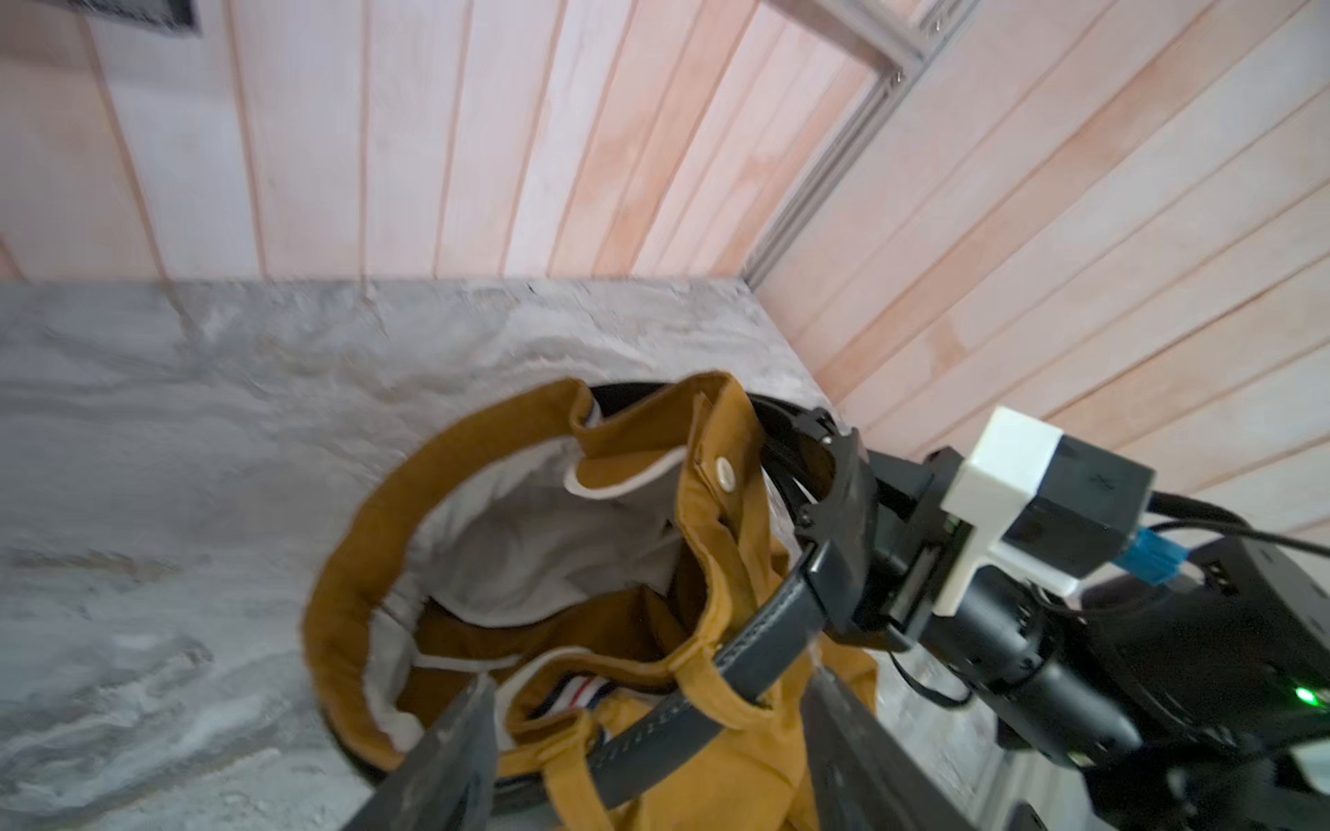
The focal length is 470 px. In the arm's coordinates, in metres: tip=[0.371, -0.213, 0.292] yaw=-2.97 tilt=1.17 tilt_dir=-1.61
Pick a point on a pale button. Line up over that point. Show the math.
Pale button: at (727, 483)
Going straight down, the gripper lands at: (454, 768)
Gap right in the image ≈ 0.060 m
Gap up in the image ≈ 0.086 m
Image right, in the arm's axes = (cos(yaw), sin(yaw)) = (cos(-2.97), sin(-2.97)) = (-0.985, -0.171)
Image up, in the arm's axes = (-sin(yaw), cos(yaw)) = (0.171, -0.985)
Move = gap right × image right + gap up × image up = 0.060 × (-0.985, -0.171) + 0.086 × (0.171, -0.985) = (-0.044, -0.095) m
Goal = tip + move = (0.371, -0.213) + (-0.044, -0.095) = (0.327, -0.308) m
Length of the move = √((-0.044)² + (-0.095)²) = 0.105 m
Lined up before the move (within 0.02 m)? 0.105 ≥ 0.02, so no
